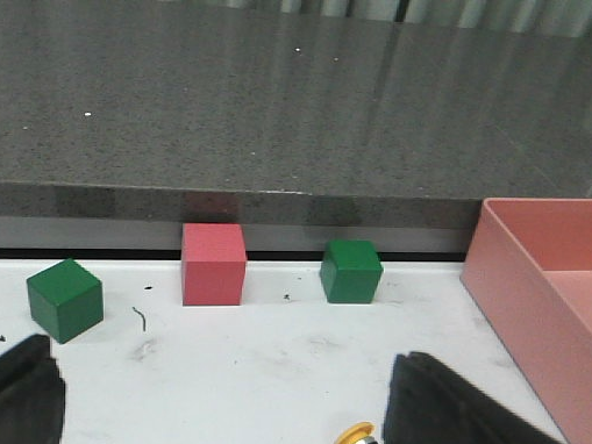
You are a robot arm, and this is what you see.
<question>Say the depth of the green cube at (x=66, y=305).</question>
<answer>50.0 centimetres</answer>
<question>Am I right that the green cube at (x=66, y=305) is wider than 10 centimetres? (Y/N)</question>
<answer>N</answer>
